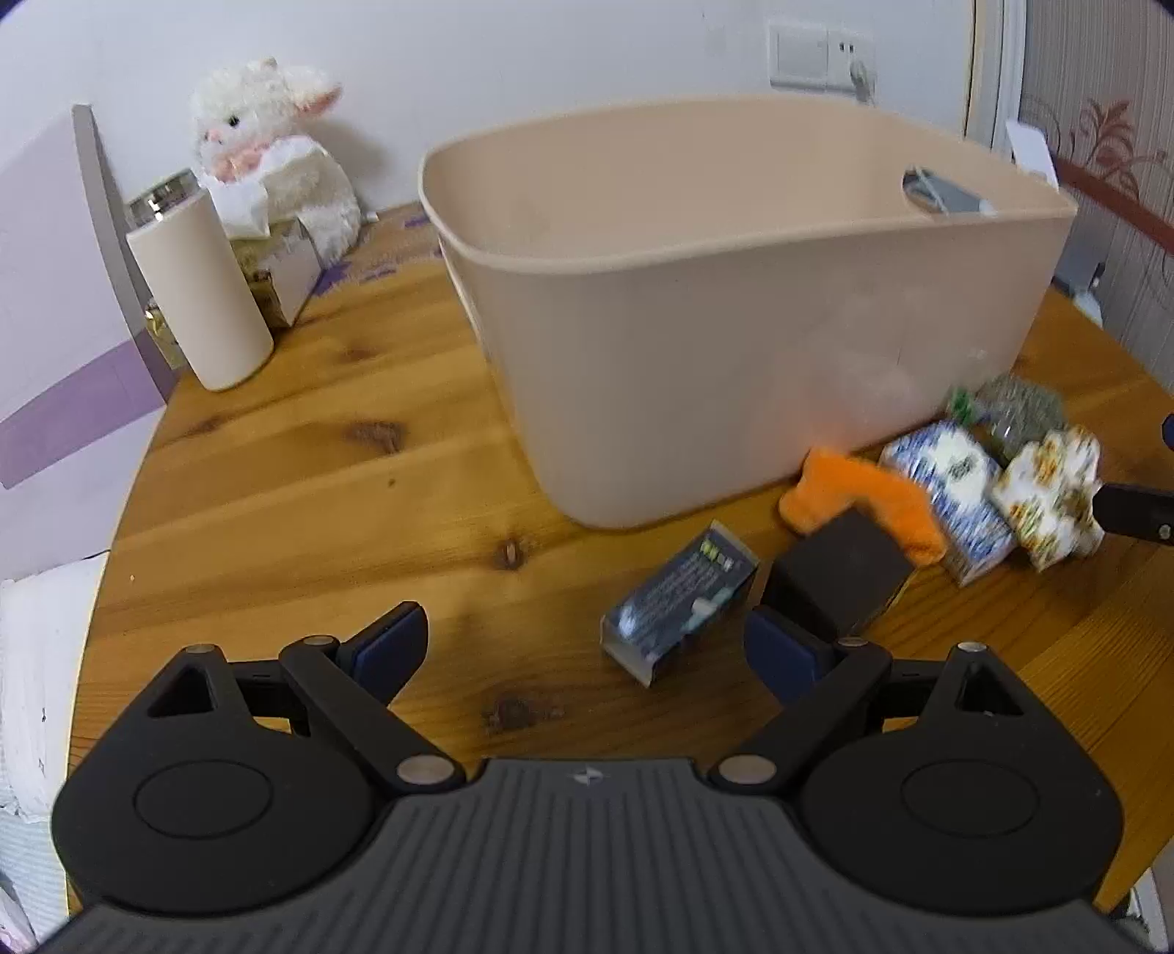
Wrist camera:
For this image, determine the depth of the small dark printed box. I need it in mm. 170 millimetres
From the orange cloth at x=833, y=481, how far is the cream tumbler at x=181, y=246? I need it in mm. 376 millimetres
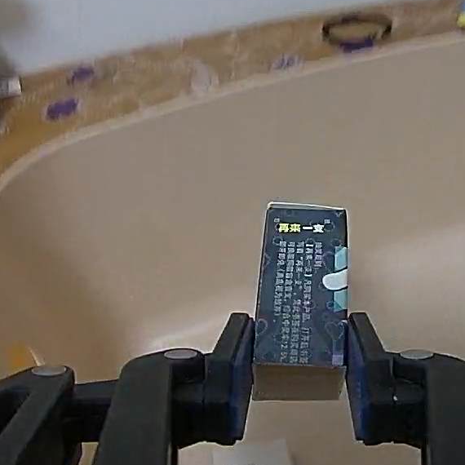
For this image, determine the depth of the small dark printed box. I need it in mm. 145 millimetres
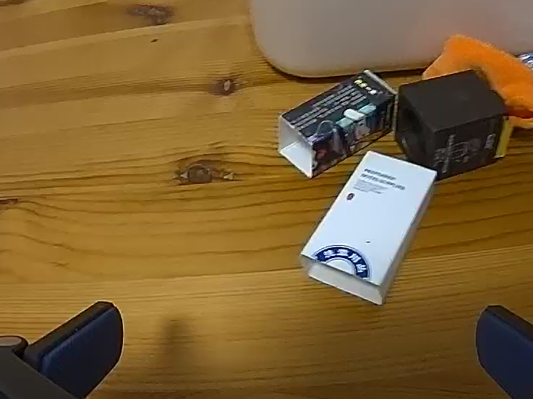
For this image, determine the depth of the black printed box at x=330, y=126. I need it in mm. 228 millimetres
